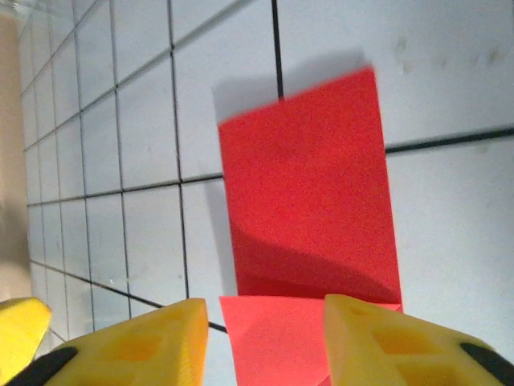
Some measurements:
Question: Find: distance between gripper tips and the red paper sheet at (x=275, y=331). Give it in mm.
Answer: 84mm

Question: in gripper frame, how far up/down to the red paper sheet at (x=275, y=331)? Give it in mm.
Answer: 67mm down

